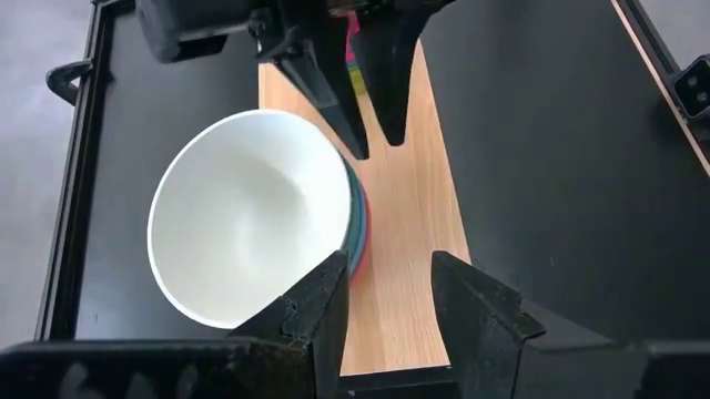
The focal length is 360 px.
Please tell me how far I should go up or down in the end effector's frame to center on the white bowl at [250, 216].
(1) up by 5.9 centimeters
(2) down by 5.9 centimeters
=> 2
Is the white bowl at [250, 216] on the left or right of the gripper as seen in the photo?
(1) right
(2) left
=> 2
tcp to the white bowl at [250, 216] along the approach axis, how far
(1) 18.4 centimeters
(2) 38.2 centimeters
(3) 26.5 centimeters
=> 1
